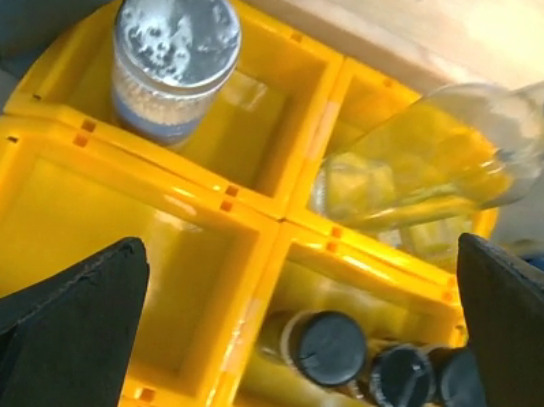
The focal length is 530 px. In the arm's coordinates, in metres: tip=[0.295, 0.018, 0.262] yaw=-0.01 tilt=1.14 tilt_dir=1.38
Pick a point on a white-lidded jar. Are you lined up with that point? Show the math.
White-lidded jar: at (177, 27)
Going straight down, the gripper lands at: (177, 282)
Gap right in the picture ≈ -0.027 m
Gap up in the picture ≈ 0.108 m
Picture right, in the arm's axes = (cos(yaw), sin(yaw)) = (cos(-0.01), sin(-0.01)) = (1.000, -0.010)
Picture up, in the arm's axes = (-sin(yaw), cos(yaw)) = (0.010, 1.000)
Move = gap right × picture right + gap up × picture up = -0.027 × (1.000, -0.010) + 0.108 × (0.010, 1.000) = (-0.026, 0.108) m
New position = tip + move = (0.295, 0.018) + (-0.026, 0.108) = (0.269, 0.126) m
Length of the move = √((-0.026)² + 0.108²) = 0.111 m
Lined up (within 0.02 m)? 0.111 ≥ 0.02, so no
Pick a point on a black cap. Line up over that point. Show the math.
Black cap: at (326, 347)
Going straight down, the gripper lands at: (177, 282)
Gap right in the picture ≈ 0.067 m
Gap up in the picture ≈ -0.038 m
Picture right, in the arm's axes = (cos(yaw), sin(yaw)) = (cos(-0.01), sin(-0.01)) = (1.000, -0.010)
Picture up, in the arm's axes = (-sin(yaw), cos(yaw)) = (0.010, 1.000)
Move = gap right × picture right + gap up × picture up = 0.067 × (1.000, -0.010) + (-0.038) × (0.010, 1.000) = (0.067, -0.039) m
New position = tip + move = (0.295, 0.018) + (0.067, -0.039) = (0.362, -0.021) m
Length of the move = √(0.067² + (-0.039)²) = 0.078 m
Lined up already (within 0.02 m)? 0.078 ≥ 0.02, so no
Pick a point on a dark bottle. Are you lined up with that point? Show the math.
Dark bottle: at (457, 392)
Going straight down, the gripper lands at: (177, 282)
Gap right in the picture ≈ 0.149 m
Gap up in the picture ≈ -0.066 m
Picture right, in the arm's axes = (cos(yaw), sin(yaw)) = (cos(-0.01), sin(-0.01)) = (1.000, -0.010)
Picture up, in the arm's axes = (-sin(yaw), cos(yaw)) = (0.010, 1.000)
Move = gap right × picture right + gap up × picture up = 0.149 × (1.000, -0.010) + (-0.066) × (0.010, 1.000) = (0.148, -0.067) m
New position = tip + move = (0.295, 0.018) + (0.148, -0.067) = (0.443, -0.049) m
Length of the move = √(0.148² + (-0.067)²) = 0.162 m
Lined up (within 0.02 m)? 0.162 ≥ 0.02, so no
